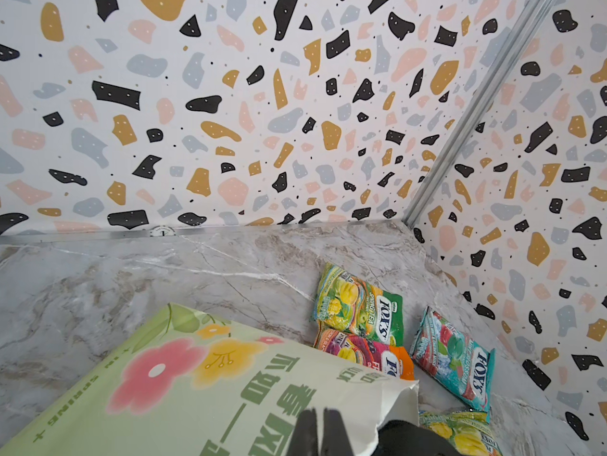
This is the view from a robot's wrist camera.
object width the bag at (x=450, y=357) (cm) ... 14.9
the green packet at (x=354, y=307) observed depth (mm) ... 531
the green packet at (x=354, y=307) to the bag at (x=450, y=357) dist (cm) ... 17.9
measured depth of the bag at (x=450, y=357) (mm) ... 535
